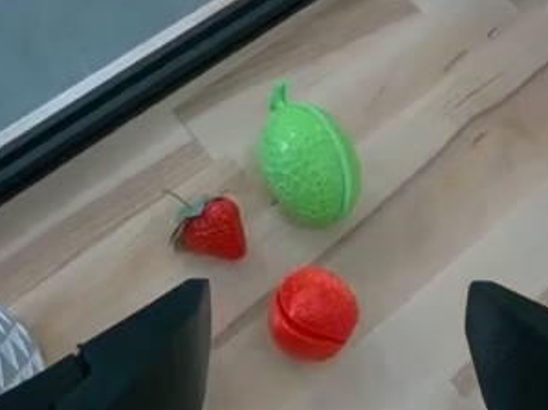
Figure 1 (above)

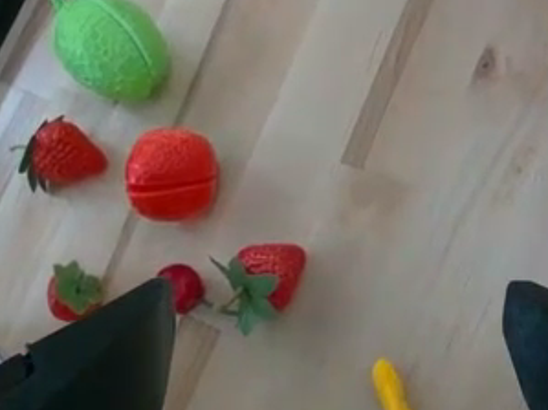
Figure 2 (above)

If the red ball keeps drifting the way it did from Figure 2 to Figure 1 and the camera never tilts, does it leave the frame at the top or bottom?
bottom

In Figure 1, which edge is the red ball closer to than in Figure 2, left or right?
right

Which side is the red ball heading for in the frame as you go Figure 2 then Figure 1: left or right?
right

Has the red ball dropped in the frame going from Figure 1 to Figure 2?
no

